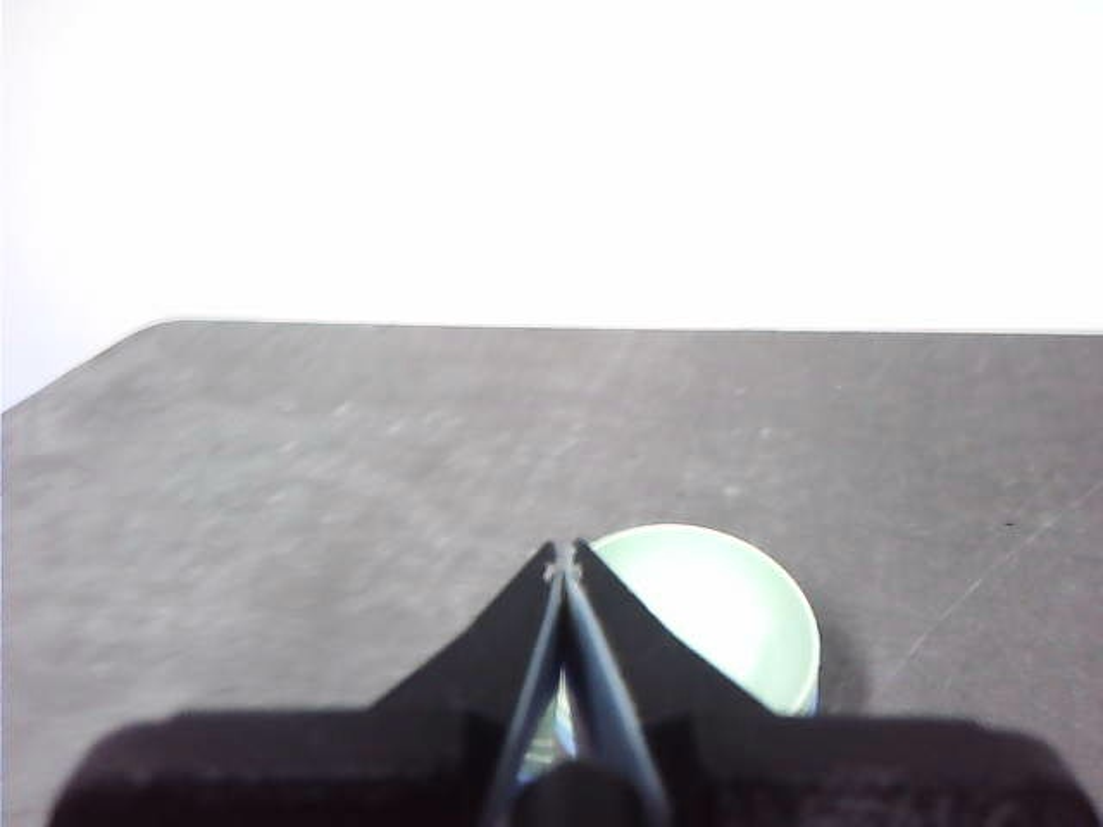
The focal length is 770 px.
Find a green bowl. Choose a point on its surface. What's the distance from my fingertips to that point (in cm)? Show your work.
Where the fingertips would meet: at (564, 560), depth ~ 13.4 cm
Green bowl: at (721, 595), depth ~ 43.2 cm
Ahead = object depth - fingertip depth = 43.2 - 13.4 = 29.8 cm
Right of the fingertips ~ 8.7 cm
Down from the fingertips ~ 7.7 cm
Straight-line distance = sqrt(ahead**2 + right**2 + down**2) = sqrt(29.8**2 + 8.7**2 + 7.7**2) = 32.0 cm
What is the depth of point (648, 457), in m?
0.641
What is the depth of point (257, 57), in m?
0.802
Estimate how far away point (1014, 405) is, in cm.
62.7
